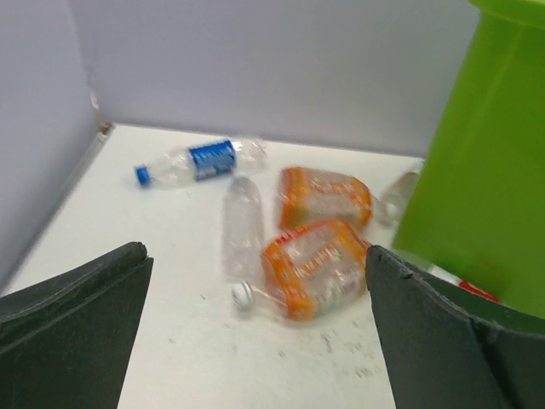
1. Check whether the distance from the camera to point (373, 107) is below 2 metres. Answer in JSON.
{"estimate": true}
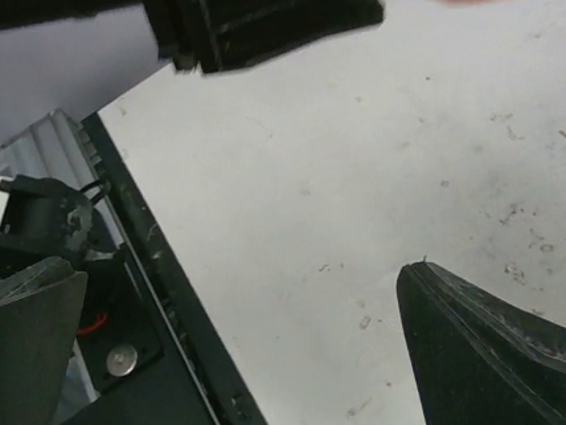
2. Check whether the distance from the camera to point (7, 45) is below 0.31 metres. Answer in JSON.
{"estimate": false}
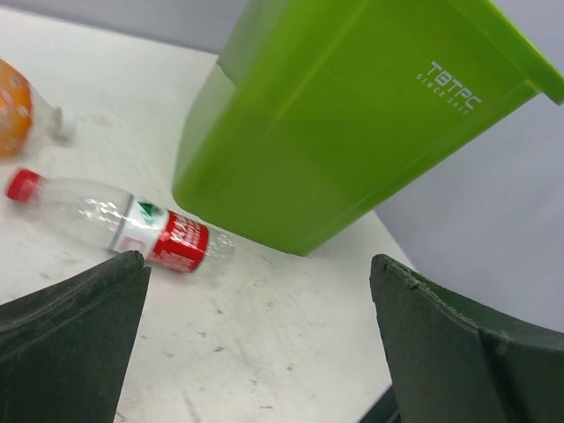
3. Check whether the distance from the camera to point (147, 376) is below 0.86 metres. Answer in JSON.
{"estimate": true}
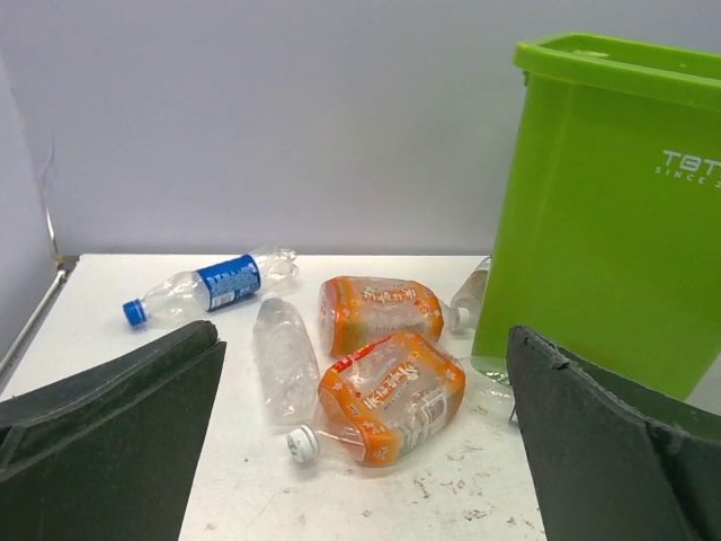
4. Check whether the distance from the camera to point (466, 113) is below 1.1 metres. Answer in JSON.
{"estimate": true}
